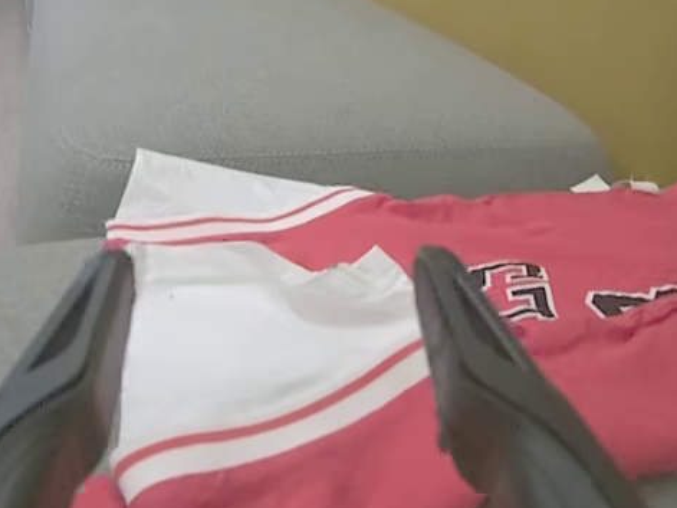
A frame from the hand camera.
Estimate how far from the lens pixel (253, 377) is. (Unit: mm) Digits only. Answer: 233
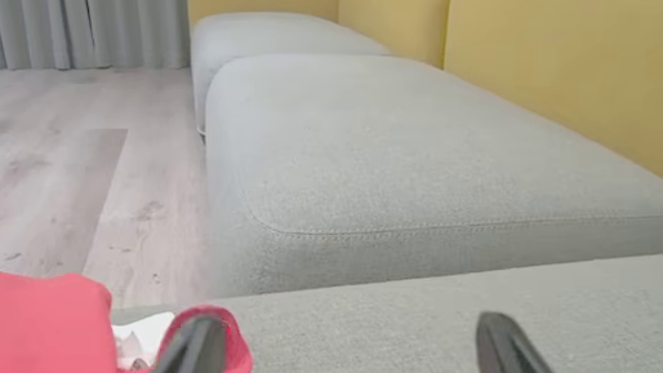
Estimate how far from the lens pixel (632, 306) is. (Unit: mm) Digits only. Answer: 392
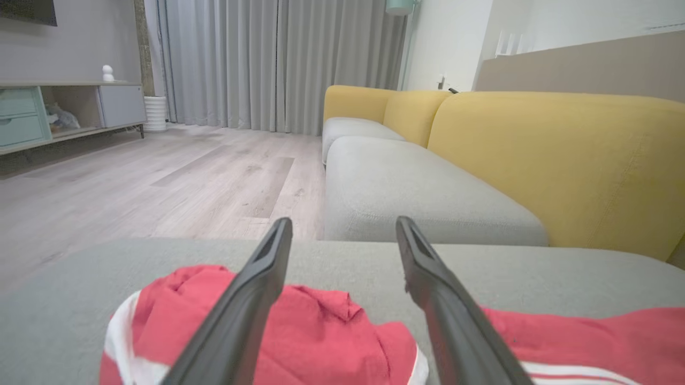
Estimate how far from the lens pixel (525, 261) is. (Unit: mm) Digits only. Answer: 402
